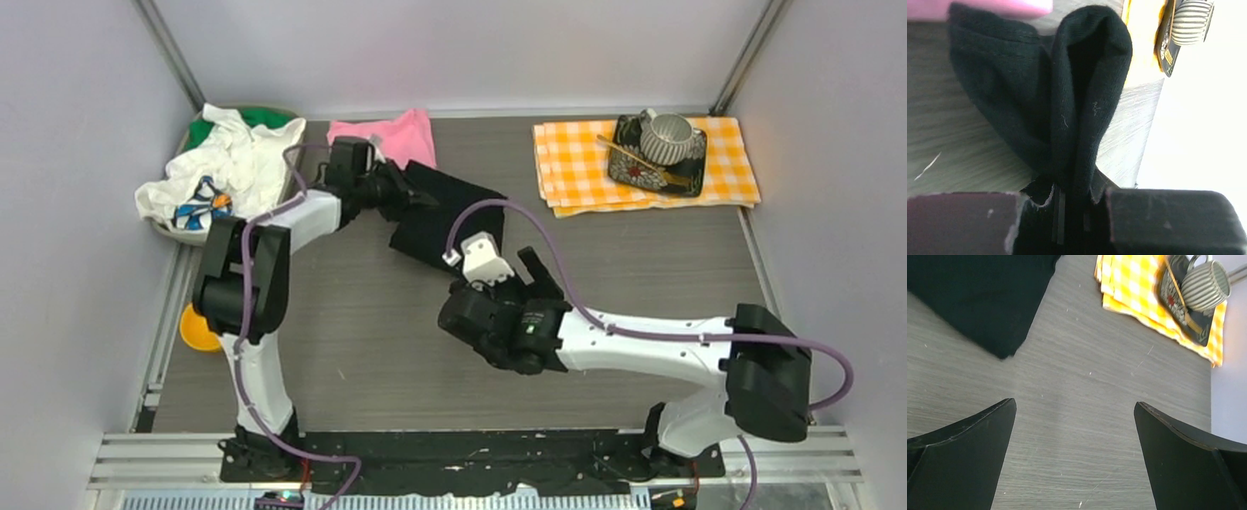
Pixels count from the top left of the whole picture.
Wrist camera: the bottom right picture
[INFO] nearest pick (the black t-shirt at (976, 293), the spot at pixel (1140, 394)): black t-shirt at (976, 293)
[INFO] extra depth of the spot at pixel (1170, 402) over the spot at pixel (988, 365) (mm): 176
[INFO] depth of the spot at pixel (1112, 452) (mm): 336
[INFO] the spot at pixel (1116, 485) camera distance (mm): 329
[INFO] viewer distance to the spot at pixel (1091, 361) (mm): 341
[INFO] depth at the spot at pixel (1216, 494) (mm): 66
